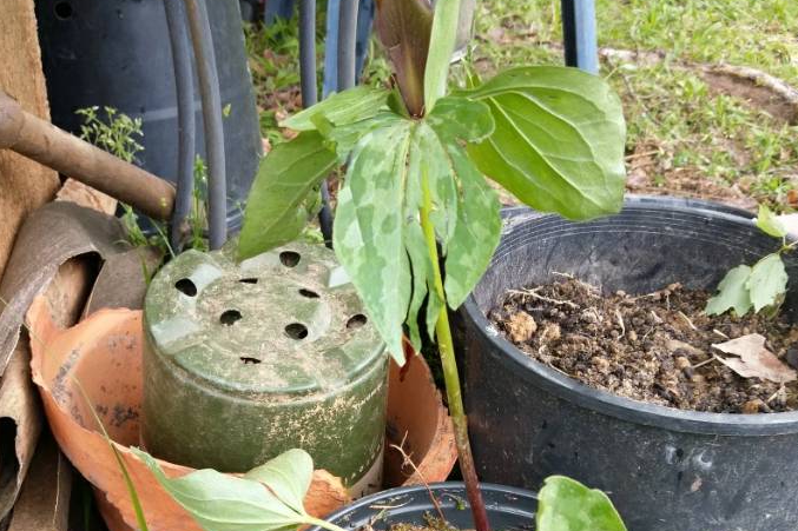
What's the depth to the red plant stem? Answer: about 58.6 cm
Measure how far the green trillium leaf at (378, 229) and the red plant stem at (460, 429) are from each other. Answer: about 12.4 cm
